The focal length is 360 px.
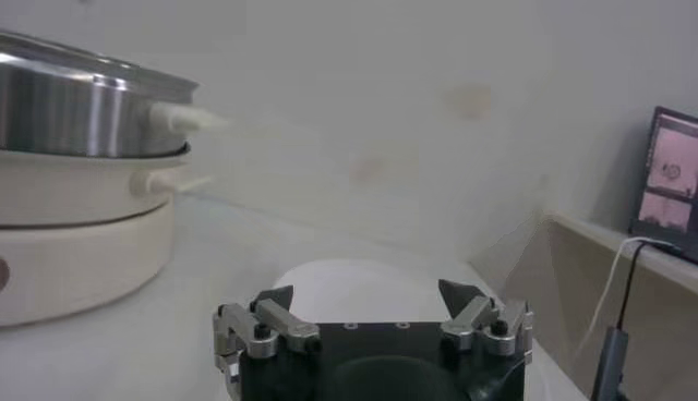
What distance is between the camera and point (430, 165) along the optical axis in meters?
0.708

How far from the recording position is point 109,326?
1.036ft

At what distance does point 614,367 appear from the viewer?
48.1 centimetres

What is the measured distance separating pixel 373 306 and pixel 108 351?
286 mm

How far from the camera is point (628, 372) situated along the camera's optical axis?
0.844m

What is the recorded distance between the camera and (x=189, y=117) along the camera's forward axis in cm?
31.4

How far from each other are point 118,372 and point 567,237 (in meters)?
0.807

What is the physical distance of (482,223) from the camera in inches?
29.40

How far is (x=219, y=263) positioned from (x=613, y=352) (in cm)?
54.9

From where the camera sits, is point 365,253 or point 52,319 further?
point 365,253

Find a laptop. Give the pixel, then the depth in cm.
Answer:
(670, 180), 68.5 cm

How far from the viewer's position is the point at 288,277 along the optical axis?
44.1cm

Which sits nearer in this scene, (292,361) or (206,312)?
(292,361)

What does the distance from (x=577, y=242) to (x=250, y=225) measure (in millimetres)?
677

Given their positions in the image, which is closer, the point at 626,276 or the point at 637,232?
the point at 626,276

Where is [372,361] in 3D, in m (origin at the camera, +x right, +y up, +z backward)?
(0.008, -0.060, -0.139)

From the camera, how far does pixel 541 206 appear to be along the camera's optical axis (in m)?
0.744

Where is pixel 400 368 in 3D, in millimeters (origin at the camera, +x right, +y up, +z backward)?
(18, -60, -133)
